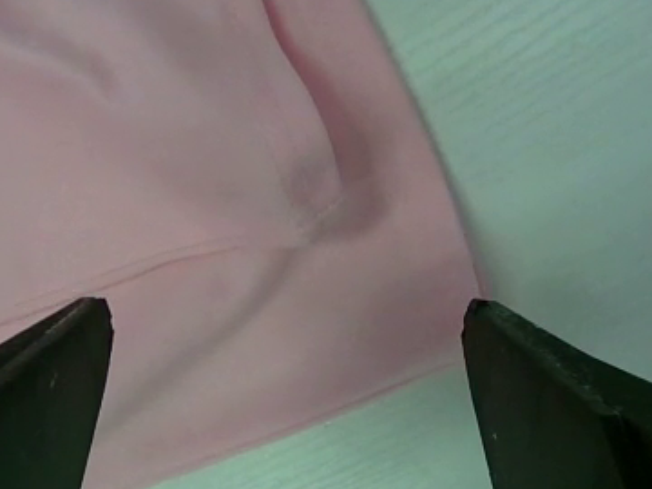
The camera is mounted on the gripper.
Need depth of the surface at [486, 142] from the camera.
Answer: Estimated at 21cm.
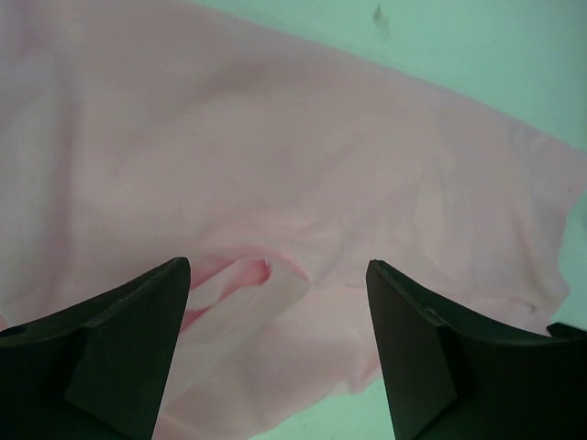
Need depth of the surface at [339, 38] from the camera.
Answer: Estimated at 24cm.
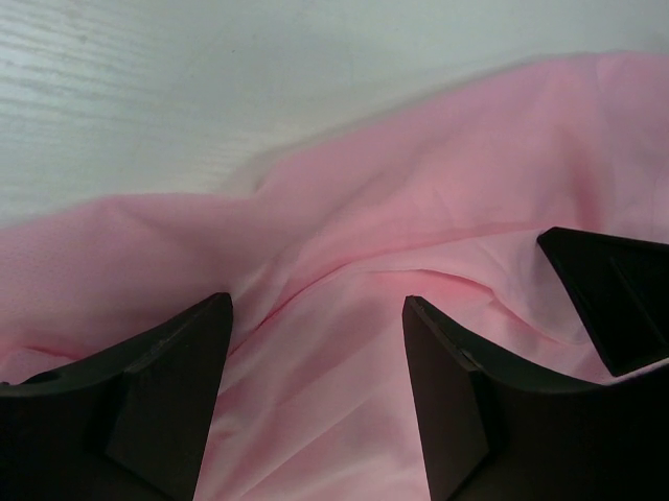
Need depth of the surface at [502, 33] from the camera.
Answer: Estimated at 20cm.
